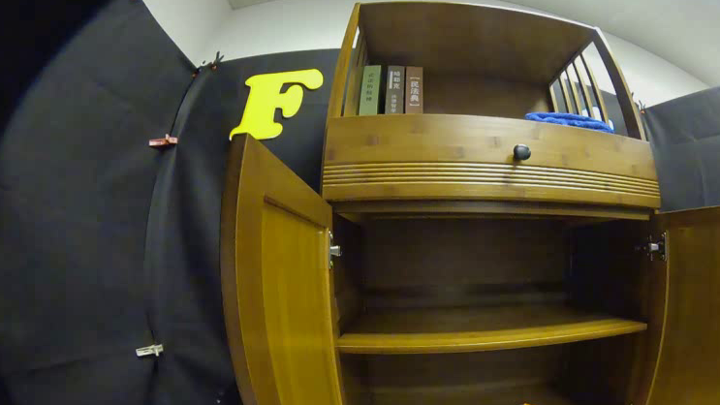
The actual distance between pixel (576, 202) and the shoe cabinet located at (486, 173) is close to 14.9 centimeters.
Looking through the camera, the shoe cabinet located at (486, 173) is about 41.6 centimeters away.
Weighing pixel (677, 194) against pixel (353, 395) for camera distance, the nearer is pixel (353, 395).
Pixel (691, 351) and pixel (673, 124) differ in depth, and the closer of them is pixel (691, 351).
